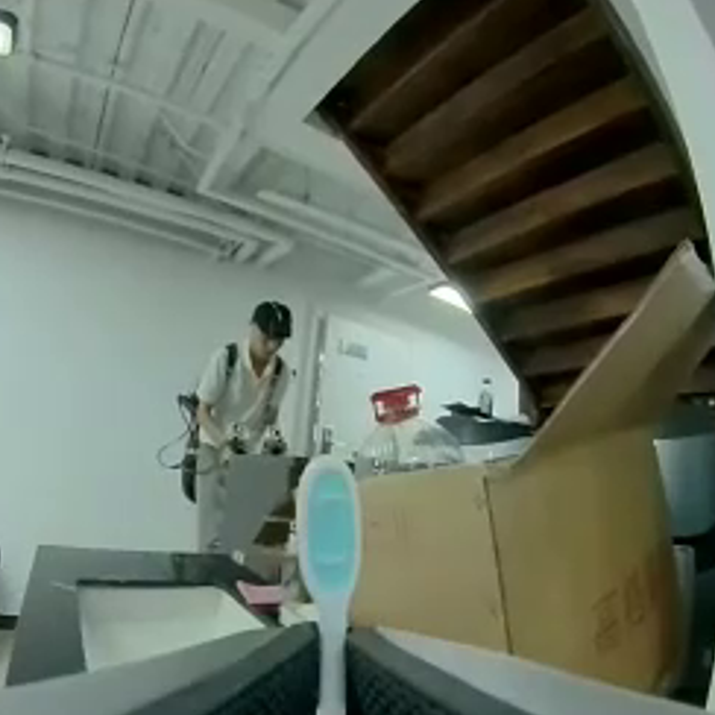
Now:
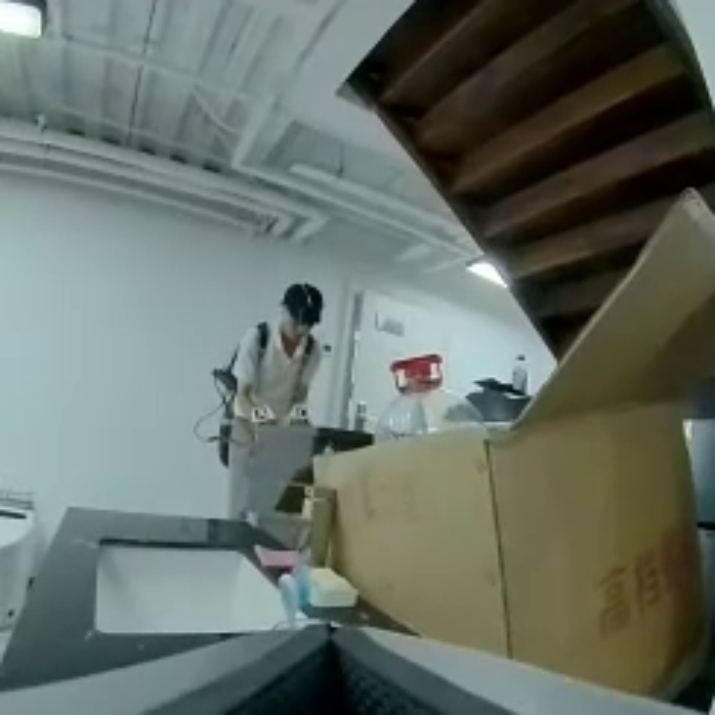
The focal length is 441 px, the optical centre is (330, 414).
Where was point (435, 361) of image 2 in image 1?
[414, 392]
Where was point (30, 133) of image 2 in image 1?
out of view
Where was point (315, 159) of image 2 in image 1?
[280, 185]
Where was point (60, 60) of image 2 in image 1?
[26, 78]
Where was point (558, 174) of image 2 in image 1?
[520, 202]
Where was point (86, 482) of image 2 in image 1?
[43, 510]
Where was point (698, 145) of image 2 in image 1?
[658, 174]
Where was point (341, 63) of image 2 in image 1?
[310, 90]
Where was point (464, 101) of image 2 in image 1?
[431, 130]
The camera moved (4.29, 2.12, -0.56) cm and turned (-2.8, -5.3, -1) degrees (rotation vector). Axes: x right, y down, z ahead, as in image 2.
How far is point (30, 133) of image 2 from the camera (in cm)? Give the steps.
Same point in image 1: out of view, so can't triangulate
Depth ≈ 182.6 cm
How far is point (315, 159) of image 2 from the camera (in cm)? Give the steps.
Same point in image 1: (280, 185)
Lens distortion: too large to triangulate
Depth ≈ 241.1 cm
